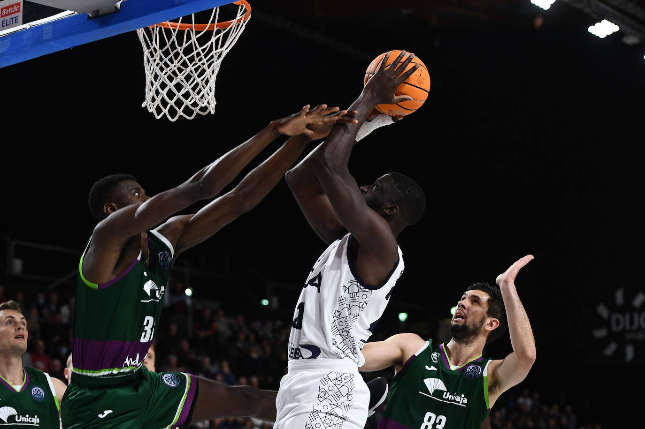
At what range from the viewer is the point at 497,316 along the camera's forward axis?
16.5 ft

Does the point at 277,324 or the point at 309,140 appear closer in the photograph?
the point at 309,140

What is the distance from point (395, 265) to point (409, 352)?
1331 mm

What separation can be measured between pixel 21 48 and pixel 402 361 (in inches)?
113

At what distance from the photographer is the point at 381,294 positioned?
3.73 m

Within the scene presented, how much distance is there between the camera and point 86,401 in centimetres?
410

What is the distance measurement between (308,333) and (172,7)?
1.81 meters

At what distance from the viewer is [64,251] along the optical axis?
13.8 metres

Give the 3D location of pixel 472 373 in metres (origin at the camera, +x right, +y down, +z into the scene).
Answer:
(0.89, 0.94, 4.77)

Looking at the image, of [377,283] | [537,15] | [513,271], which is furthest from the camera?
[537,15]

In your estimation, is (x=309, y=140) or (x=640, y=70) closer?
(x=309, y=140)

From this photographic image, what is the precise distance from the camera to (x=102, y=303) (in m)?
4.07

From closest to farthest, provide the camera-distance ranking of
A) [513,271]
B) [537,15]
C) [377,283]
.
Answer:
[377,283], [513,271], [537,15]

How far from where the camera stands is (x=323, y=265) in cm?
377

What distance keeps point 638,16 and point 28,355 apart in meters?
8.91

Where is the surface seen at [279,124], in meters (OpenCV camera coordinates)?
(-0.21, -0.43, 3.87)

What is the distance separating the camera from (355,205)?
3545 millimetres

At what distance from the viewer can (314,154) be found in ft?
12.5

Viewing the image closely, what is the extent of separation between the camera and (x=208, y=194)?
3.80 metres

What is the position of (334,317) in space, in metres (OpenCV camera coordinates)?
(0.05, 0.46, 3.64)

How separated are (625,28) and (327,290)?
8539mm

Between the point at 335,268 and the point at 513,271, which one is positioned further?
the point at 513,271

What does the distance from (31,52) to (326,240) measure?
6.67 ft
